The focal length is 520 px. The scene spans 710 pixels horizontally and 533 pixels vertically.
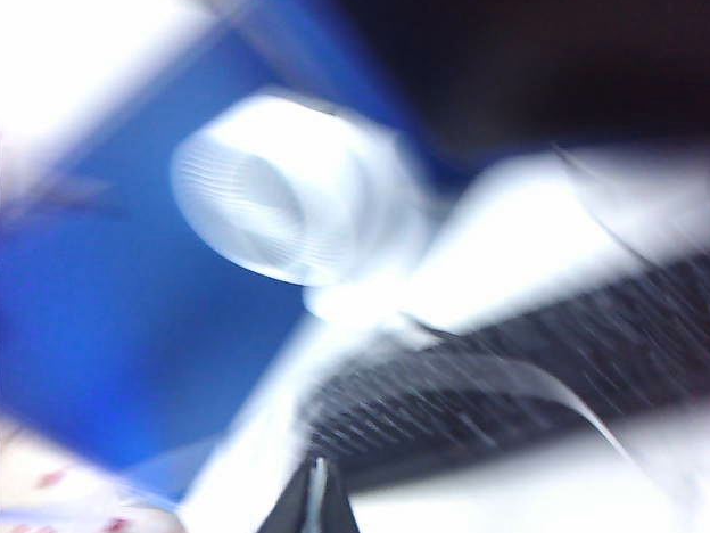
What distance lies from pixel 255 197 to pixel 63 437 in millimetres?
396

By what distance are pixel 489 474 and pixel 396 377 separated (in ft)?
0.417

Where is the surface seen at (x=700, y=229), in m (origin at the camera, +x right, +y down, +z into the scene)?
(0.237, -0.025, 0.353)

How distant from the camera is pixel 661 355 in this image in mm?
315

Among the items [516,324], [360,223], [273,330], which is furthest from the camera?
[273,330]

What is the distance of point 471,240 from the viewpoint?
0.581 metres

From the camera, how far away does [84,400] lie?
2.163ft

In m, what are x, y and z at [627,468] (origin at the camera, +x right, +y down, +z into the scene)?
(0.169, 0.125, 0.318)

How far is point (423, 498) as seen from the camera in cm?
40.9

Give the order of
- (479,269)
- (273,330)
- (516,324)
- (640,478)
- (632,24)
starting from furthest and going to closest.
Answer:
1. (273,330)
2. (479,269)
3. (516,324)
4. (640,478)
5. (632,24)

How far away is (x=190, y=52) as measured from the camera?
682mm

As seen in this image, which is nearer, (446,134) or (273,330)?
(446,134)

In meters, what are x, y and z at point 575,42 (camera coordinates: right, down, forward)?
(0.121, -0.123, 0.283)

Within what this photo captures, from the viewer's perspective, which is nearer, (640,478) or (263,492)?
(640,478)

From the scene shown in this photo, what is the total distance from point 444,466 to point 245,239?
0.357 m

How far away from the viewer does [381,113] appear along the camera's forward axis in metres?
0.670

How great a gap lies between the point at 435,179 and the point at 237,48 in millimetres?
324

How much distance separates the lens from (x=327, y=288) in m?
0.722

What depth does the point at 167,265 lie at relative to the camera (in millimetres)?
693

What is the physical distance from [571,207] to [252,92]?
46.0 cm

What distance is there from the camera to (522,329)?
15.98 inches

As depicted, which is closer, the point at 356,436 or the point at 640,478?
the point at 640,478

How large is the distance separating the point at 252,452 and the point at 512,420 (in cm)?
42.1
